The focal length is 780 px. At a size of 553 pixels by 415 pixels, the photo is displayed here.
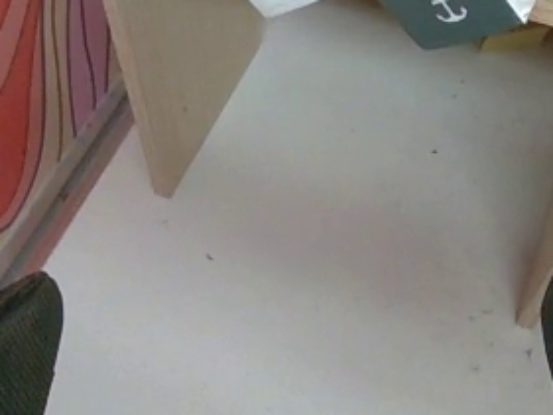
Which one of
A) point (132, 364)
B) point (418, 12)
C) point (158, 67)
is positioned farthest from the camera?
point (132, 364)

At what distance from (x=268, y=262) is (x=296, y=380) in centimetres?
8.0

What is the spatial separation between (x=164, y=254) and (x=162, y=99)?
106 millimetres

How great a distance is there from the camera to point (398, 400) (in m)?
0.451

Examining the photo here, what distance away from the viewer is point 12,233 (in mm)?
566

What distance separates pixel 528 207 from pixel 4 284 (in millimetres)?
363

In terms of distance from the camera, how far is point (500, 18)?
0.232 m

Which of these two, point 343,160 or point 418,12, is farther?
point 343,160

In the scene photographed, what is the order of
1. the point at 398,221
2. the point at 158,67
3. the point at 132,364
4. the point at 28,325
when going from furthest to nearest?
1. the point at 398,221
2. the point at 132,364
3. the point at 158,67
4. the point at 28,325

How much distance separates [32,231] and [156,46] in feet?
0.695

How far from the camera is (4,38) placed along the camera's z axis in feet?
1.592

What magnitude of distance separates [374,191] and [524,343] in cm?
13.8

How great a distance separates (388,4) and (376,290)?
26.8cm

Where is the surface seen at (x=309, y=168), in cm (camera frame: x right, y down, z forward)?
(2.4, -2.7, 53.6)

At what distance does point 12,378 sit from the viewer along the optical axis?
0.127 metres

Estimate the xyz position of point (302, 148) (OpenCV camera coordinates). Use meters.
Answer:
(0.018, -0.042, 0.544)

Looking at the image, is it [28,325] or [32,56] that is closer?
[28,325]

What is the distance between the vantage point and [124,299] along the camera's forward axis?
48.7 cm

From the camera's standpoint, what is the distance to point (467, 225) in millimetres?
510

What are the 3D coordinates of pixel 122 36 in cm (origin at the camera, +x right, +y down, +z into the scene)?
(-7.6, -8.6, 38.9)

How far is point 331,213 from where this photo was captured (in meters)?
0.516

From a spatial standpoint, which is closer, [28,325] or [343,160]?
[28,325]

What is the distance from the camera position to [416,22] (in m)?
0.248
